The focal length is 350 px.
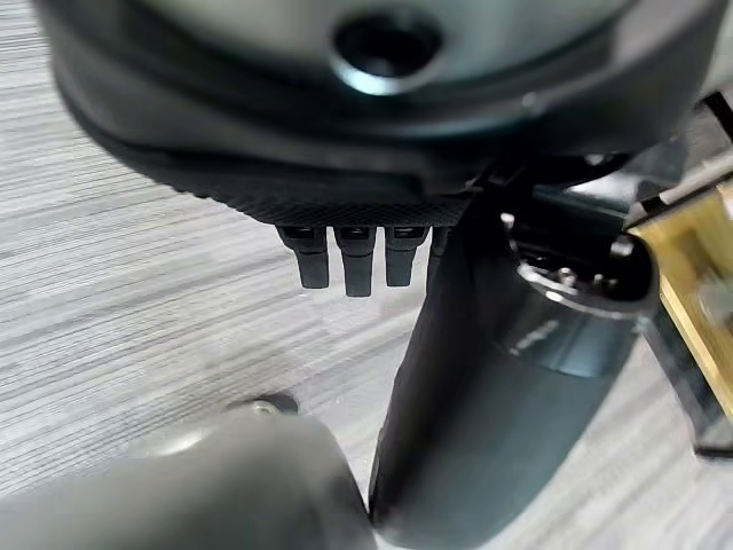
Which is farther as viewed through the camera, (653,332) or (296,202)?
(653,332)

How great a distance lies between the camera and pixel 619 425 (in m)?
0.740

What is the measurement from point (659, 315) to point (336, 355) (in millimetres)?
786

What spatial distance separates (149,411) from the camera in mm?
489

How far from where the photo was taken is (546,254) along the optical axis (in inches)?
2.50

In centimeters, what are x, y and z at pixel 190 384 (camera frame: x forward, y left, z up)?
(50.8, 28.1, -14.0)

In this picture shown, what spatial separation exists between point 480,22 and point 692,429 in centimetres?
109.3

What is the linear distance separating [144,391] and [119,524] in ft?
1.427

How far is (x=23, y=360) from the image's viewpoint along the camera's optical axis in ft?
1.508

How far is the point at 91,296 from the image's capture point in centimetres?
49.5

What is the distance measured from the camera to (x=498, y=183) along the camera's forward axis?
6.3 centimetres

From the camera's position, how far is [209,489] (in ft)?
0.483

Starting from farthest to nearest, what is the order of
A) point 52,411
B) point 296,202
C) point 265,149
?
point 52,411
point 296,202
point 265,149

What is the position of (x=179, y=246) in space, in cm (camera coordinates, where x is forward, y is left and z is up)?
(53.6, 31.4, 6.4)

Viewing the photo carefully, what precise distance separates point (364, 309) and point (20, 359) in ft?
1.580

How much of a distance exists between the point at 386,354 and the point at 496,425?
0.545 meters

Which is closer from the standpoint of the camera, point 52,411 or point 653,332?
point 52,411

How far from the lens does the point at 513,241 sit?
6.2 cm

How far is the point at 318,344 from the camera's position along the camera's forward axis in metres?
0.570

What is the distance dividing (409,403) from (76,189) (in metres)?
0.659

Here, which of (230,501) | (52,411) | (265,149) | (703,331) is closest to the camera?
(265,149)

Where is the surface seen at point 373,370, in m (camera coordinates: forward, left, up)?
(0.588, 0.015, -0.140)

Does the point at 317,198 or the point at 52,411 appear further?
the point at 52,411
